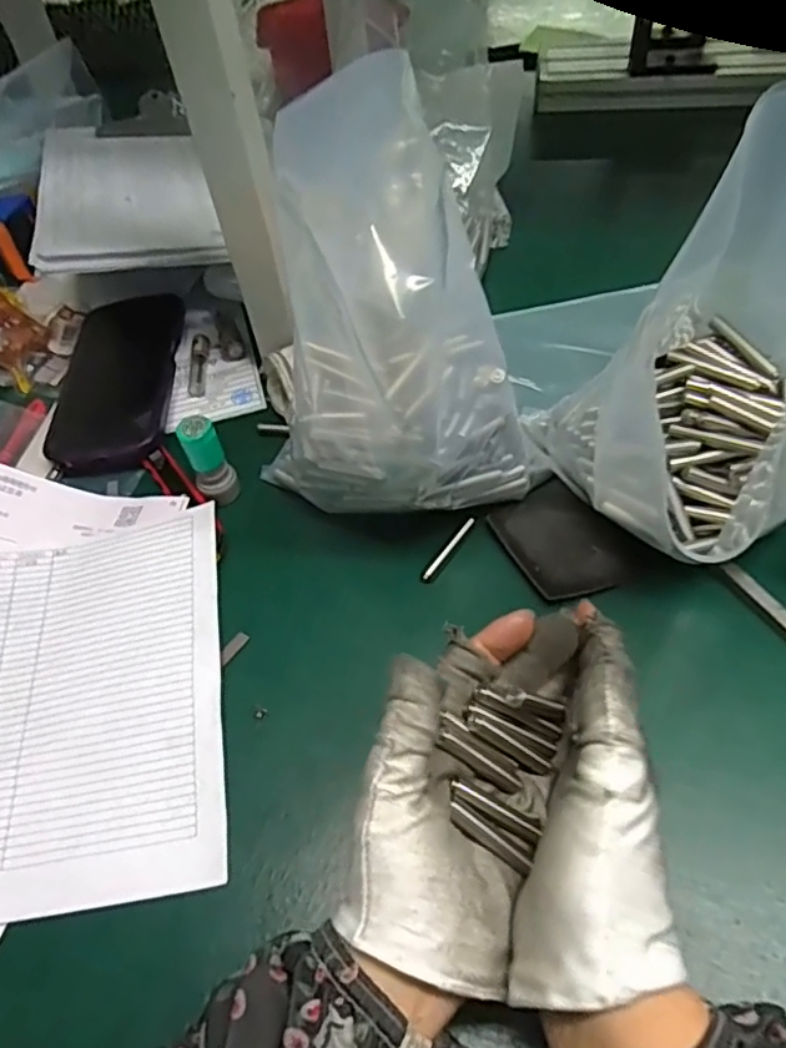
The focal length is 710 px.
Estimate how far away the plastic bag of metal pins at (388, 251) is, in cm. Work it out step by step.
Opposite edges: (318, 84), (462, 509)
True span across the view ≈ 23.7 cm
Span in the image = √((462 − 318)² + (509 − 84)²) = 449 px
Depth = focal length × true span / span in the image = 710 × 23.7 / 449 = 37.5 cm
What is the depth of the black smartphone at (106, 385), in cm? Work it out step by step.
Opposite edges: (146, 296), (93, 473)
True span across the view ≈ 13.3 cm
Span in the image = √((146 − 93)² + (473 − 296)²) = 185 px
Depth = focal length × true span / span in the image = 710 × 13.3 / 185 = 51.0 cm
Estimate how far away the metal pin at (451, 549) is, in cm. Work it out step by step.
Opposite edges: (474, 516), (422, 583)
True span across the view ≈ 4.8 cm
Span in the image = √((474 − 422)² + (583 − 516)²) = 85 px
Depth = focal length × true span / span in the image = 710 × 4.8 / 85 = 40.1 cm
